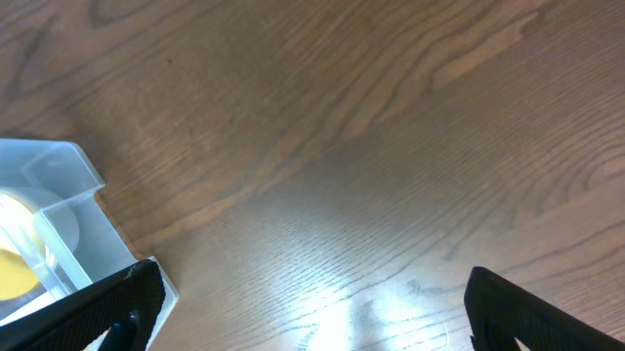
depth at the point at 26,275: 13.0 inches
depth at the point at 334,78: 13.3 inches
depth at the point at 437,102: 13.2 inches
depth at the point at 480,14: 12.5 inches
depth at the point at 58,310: 2.6 inches
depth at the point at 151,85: 13.9 inches
